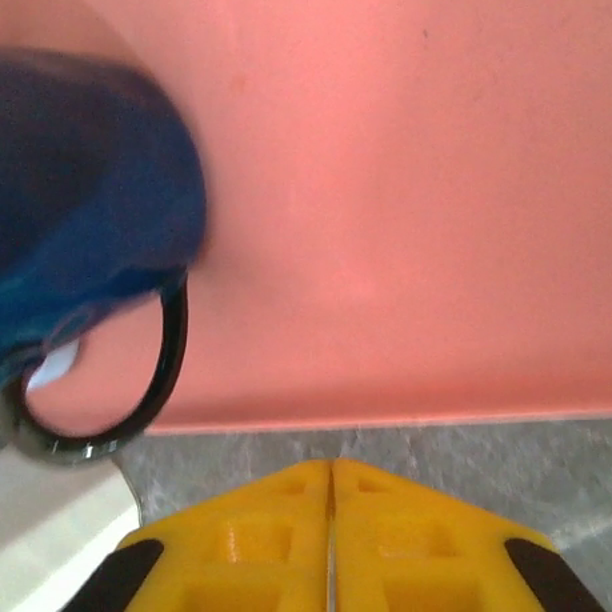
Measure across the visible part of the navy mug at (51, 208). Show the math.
Actual span: about 10.6 cm
Opposite edges: (51, 460), (52, 52)
Span in pixels = sqrt((52 - 51)^2 + (460 - 52)^2) = 408 px
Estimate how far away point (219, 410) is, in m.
0.20
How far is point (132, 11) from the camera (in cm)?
16.1
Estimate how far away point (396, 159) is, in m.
0.14
